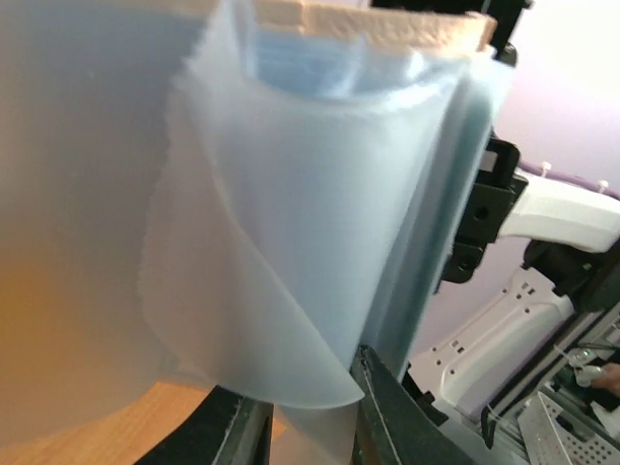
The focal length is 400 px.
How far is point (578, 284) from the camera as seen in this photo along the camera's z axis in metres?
0.419

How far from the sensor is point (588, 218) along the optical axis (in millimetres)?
362

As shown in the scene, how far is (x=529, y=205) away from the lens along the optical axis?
319 millimetres

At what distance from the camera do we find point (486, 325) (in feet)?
1.505

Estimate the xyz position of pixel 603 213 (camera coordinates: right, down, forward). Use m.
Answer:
(0.272, -0.017, 0.366)

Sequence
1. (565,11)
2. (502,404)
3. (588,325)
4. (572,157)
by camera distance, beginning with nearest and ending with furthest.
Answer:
(565,11) < (572,157) < (588,325) < (502,404)

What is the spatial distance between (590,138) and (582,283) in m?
0.330

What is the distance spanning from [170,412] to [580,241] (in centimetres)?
45.9

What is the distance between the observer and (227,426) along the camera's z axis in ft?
0.201

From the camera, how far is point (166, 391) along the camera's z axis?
0.458m

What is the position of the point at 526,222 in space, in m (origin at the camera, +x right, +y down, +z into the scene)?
(0.180, -0.008, 0.331)

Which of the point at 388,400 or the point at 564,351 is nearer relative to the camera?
the point at 388,400

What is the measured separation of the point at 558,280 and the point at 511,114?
311mm

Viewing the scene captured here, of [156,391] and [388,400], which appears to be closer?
[388,400]

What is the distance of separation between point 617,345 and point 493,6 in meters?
0.770

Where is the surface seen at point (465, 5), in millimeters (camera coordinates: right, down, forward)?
(58, -85, 146)

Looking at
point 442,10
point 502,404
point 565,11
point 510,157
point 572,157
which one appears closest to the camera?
point 442,10

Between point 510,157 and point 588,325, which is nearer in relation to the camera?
point 510,157

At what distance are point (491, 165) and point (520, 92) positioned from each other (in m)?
0.530

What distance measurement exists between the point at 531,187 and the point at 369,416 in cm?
29.7

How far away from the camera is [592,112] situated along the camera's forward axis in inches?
24.14

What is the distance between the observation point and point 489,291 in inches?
29.49

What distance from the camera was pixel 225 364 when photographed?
0.071 meters
